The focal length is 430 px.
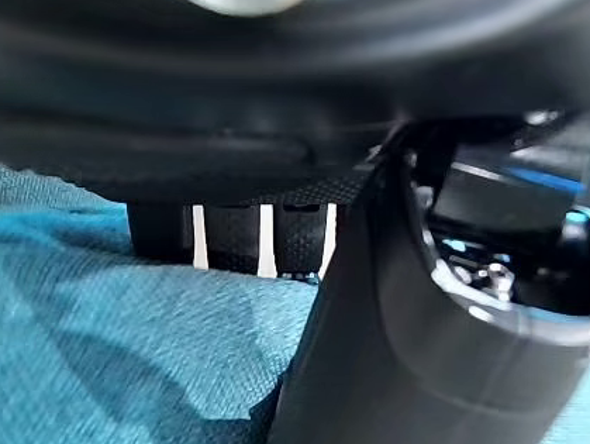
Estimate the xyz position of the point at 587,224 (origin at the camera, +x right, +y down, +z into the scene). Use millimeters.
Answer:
(44, 1, 65)

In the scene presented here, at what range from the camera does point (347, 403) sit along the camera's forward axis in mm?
74

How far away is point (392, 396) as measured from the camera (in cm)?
6.8

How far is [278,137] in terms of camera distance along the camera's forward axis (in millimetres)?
62

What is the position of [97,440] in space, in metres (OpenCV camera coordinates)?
(-0.041, 0.045, 0.085)

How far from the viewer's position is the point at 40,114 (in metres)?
0.060

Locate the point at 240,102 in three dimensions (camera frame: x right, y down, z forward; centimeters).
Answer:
(-0.7, -1.6, 5.9)

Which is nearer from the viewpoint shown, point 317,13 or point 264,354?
point 317,13

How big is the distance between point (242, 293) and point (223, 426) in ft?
0.097

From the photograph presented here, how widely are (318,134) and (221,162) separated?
17 millimetres

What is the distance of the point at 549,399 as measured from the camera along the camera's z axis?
62 mm

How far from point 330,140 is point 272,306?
0.050 metres

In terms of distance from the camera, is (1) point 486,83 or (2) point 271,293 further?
(2) point 271,293

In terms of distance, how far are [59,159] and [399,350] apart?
0.060 m

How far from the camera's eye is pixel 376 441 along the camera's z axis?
7.3 cm

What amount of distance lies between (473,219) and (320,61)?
0.033 meters

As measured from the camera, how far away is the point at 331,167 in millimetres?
70

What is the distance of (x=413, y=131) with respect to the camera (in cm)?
6.5

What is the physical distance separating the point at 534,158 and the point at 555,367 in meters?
0.030

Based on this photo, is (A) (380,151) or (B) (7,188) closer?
(A) (380,151)

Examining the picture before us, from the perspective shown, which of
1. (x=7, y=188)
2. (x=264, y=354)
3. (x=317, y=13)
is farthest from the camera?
(x=7, y=188)

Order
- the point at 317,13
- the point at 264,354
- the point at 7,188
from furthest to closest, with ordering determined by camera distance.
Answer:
1. the point at 7,188
2. the point at 264,354
3. the point at 317,13

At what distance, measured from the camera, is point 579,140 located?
2.50 inches
